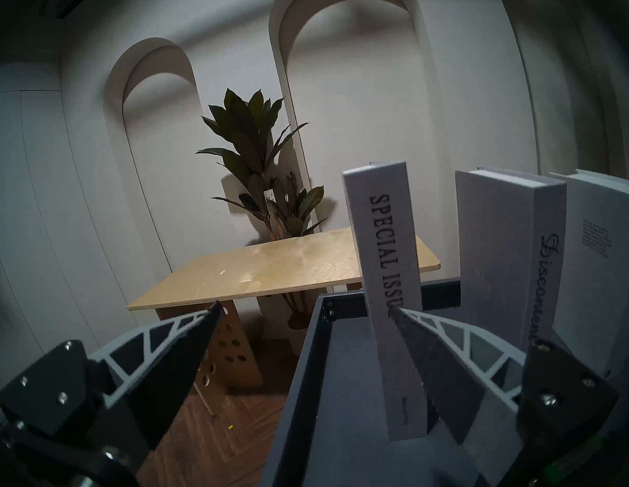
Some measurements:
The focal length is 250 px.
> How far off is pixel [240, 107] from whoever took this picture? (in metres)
1.058
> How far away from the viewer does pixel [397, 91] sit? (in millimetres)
1340
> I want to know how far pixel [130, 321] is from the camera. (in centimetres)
193.5
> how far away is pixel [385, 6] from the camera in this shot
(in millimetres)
1192
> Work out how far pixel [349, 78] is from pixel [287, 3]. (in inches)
22.7
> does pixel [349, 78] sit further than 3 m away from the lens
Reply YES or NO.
NO.
